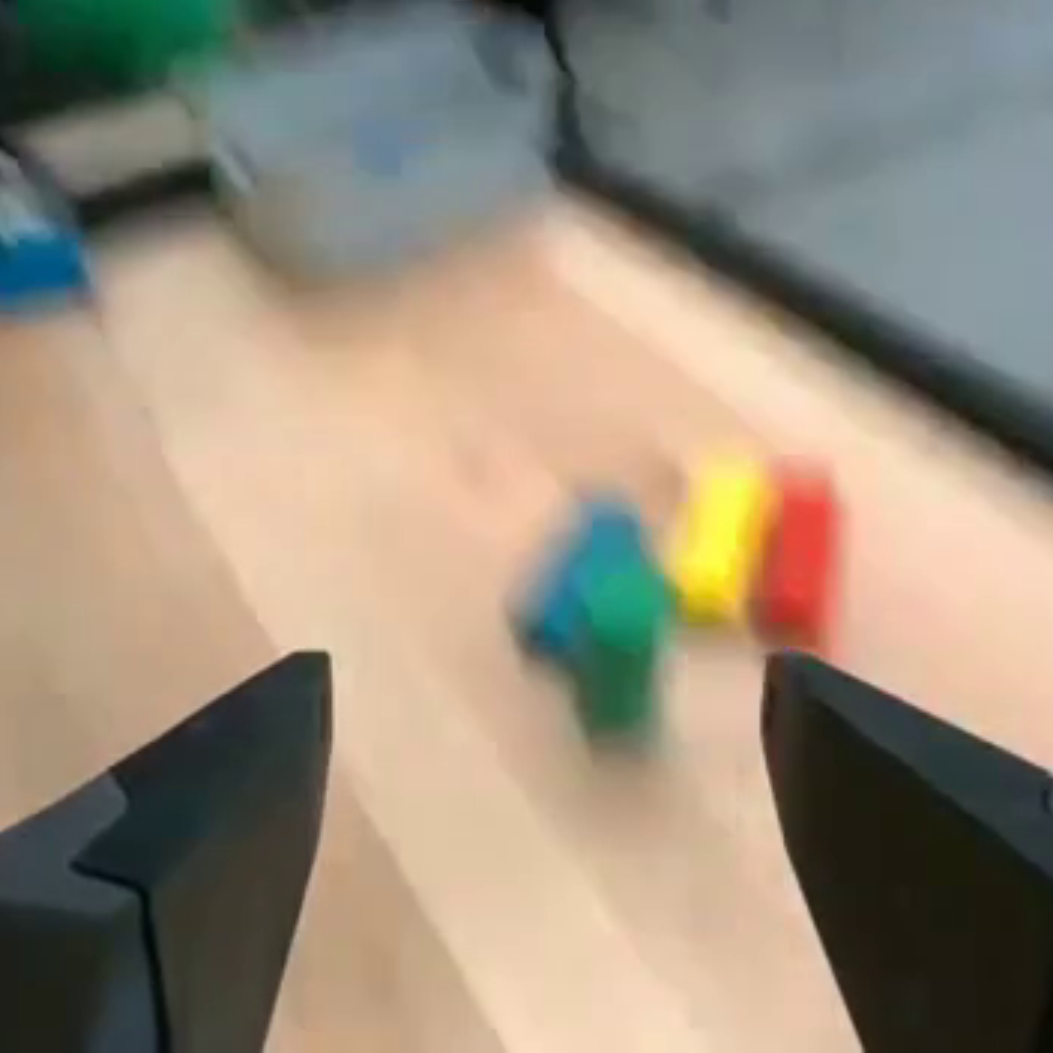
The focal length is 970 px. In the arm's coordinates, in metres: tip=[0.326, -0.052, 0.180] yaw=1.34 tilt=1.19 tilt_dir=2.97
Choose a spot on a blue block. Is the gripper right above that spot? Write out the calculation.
Blue block: pixel (599, 542)
Spot straight below the gripper: below the image
Error right in the image ~ 0.017 m
Error up in the image ~ 0.200 m
Image right, in the arm's axes = (cos(yaw), sin(yaw)) = (cos(1.34), sin(1.34)) = (0.229, 0.973)
Image up, in the arm's axes = (-sin(yaw), cos(yaw)) = (-0.973, 0.229)
Move = error right * image right + error up * image up = 0.017 * (0.229, 0.973) + 0.200 * (-0.973, 0.229) = (-0.191, 0.062) m
Goal = tip + move = (0.326, -0.052) + (-0.191, 0.062) = (0.135, 0.010) m
Distance to move = sqrt((-0.191)**2 + 0.062**2) = 0.201 m
Lined up (within 0.02 m)? 0.201 >= 0.02, so no
